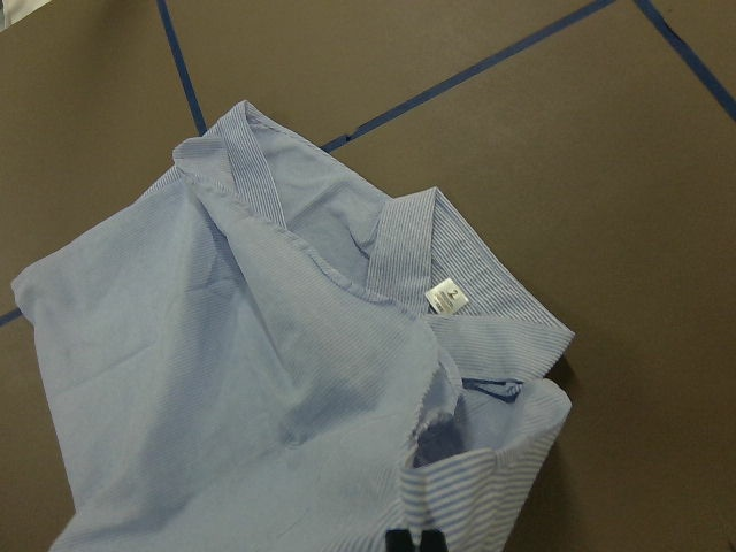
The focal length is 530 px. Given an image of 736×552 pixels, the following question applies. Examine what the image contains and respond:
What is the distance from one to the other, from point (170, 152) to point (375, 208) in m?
0.23

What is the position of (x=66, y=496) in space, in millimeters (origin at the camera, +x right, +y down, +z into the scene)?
(-251, 184, 438)

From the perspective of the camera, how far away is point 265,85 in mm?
518

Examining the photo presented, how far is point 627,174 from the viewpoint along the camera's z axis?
0.40 m

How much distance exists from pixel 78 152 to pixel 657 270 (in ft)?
1.84

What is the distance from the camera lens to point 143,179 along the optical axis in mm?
524

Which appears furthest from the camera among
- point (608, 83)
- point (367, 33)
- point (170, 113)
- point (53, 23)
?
point (53, 23)

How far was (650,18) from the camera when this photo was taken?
42.8 cm

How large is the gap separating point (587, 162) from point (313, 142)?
231 millimetres

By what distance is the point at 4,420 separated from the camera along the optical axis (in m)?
0.48

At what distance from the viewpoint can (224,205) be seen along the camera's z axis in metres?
0.44

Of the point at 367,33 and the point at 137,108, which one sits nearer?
the point at 367,33

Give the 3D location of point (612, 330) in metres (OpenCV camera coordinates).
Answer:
(0.166, 0.039, 0.364)

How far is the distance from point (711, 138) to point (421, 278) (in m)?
0.23

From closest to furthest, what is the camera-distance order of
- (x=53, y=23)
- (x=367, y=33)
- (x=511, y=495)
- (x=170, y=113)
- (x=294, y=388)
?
(x=511, y=495)
(x=294, y=388)
(x=367, y=33)
(x=170, y=113)
(x=53, y=23)

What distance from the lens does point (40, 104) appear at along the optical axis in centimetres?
60.9

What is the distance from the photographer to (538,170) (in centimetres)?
41.5

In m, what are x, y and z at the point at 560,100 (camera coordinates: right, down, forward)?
(0.154, -0.140, 0.428)

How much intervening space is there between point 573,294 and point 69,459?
1.383ft

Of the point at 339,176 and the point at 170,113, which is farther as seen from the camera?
the point at 170,113

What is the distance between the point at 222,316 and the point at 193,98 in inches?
9.95

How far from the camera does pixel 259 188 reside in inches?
18.22

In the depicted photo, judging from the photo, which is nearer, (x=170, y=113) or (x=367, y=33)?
(x=367, y=33)
